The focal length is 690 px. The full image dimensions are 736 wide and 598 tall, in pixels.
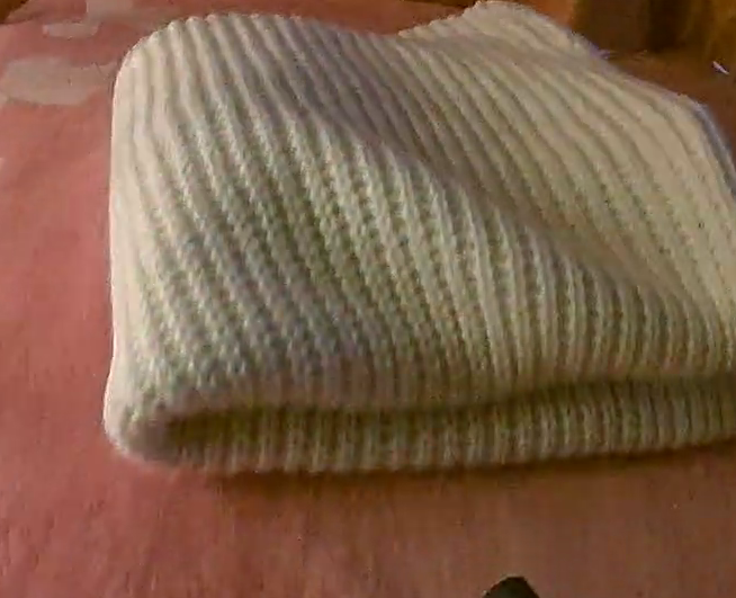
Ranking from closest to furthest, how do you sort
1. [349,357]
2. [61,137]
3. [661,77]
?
[349,357] < [61,137] < [661,77]

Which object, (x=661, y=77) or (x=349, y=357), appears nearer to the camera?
(x=349, y=357)

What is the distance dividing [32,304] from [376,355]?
12.5 cm

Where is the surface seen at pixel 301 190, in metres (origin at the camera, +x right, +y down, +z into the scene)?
(-0.016, -0.027, 0.170)

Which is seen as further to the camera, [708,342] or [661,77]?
[661,77]

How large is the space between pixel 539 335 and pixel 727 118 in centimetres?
42.0

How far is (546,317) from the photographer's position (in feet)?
0.551

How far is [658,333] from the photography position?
0.177 metres

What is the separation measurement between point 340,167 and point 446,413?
0.222 feet

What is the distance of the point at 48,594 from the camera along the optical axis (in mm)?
137

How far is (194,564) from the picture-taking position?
15.0 centimetres

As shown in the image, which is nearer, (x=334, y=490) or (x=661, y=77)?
(x=334, y=490)

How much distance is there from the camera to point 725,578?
16.6 centimetres

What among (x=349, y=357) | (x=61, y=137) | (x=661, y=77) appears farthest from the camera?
(x=661, y=77)

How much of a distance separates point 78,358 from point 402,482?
0.104 m

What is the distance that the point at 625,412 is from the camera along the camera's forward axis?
0.619 ft

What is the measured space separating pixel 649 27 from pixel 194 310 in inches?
22.66

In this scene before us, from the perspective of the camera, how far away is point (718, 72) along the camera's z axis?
0.579 m

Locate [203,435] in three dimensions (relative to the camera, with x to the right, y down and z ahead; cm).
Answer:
(-3.9, 3.3, 16.1)

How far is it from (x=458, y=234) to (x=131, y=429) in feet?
0.301

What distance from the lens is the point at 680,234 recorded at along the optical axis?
0.197 meters

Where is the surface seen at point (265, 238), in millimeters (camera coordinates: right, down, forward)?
(-24, -15, 163)

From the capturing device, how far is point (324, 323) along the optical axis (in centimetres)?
15.8
